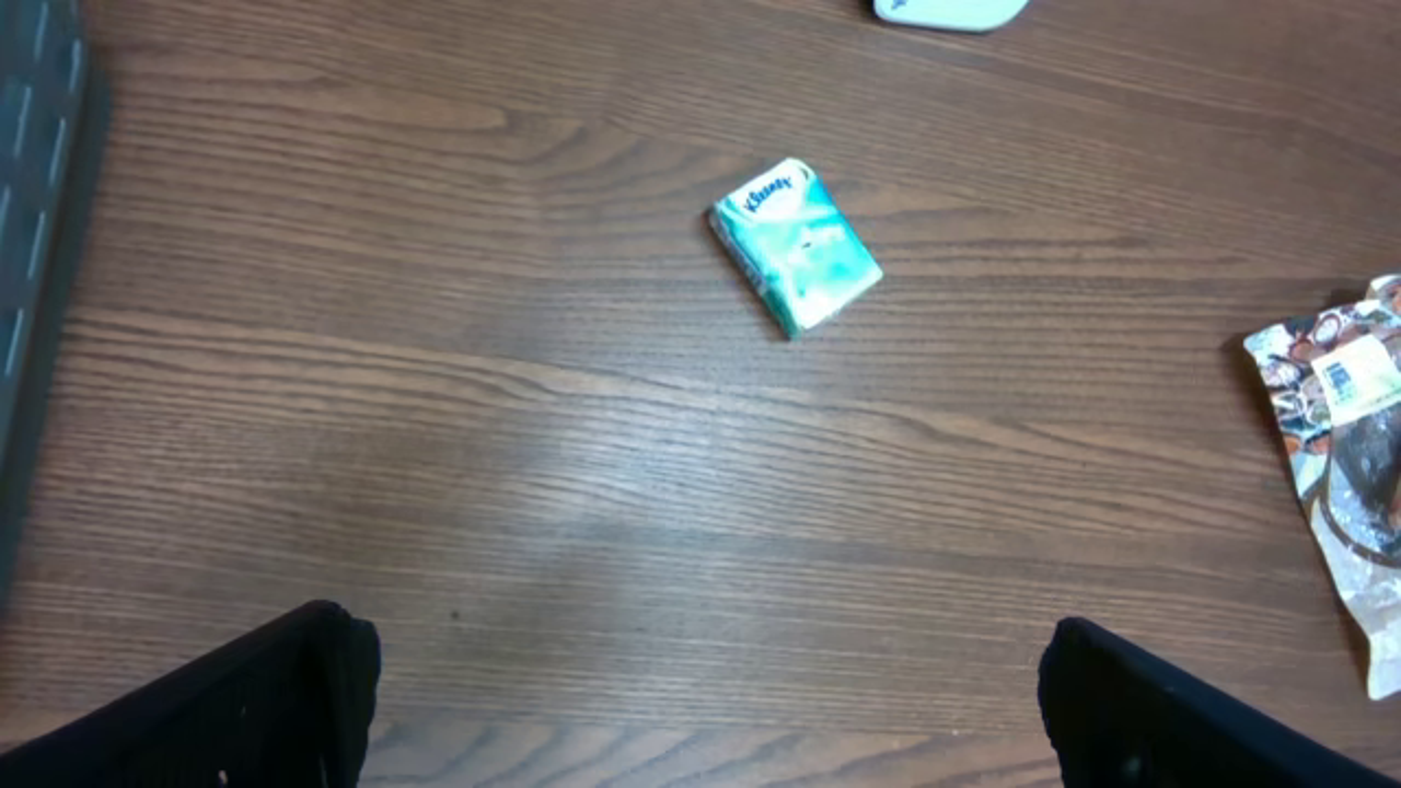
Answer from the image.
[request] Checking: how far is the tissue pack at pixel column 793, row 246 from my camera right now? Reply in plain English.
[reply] Looking through the camera, the tissue pack at pixel column 793, row 246 is about 13.3 in away.
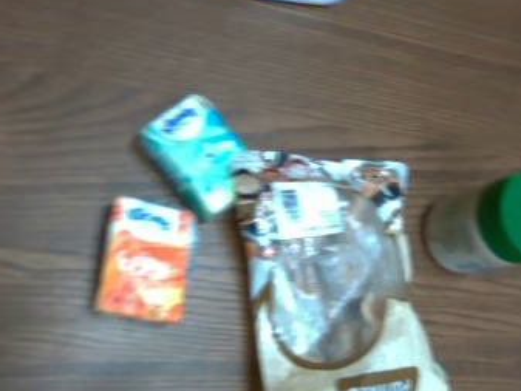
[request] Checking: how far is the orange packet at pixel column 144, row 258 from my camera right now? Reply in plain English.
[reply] Looking through the camera, the orange packet at pixel column 144, row 258 is about 12.3 in away.
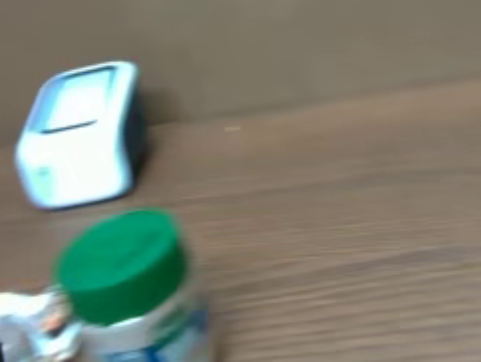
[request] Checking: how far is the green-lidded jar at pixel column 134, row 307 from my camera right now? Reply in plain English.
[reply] Looking through the camera, the green-lidded jar at pixel column 134, row 307 is about 12.2 in away.
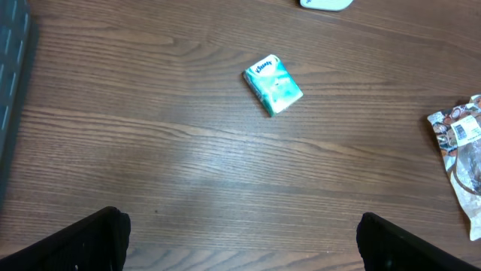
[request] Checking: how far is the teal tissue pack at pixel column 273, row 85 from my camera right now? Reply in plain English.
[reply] Looking through the camera, the teal tissue pack at pixel column 273, row 85 is about 13.3 in away.
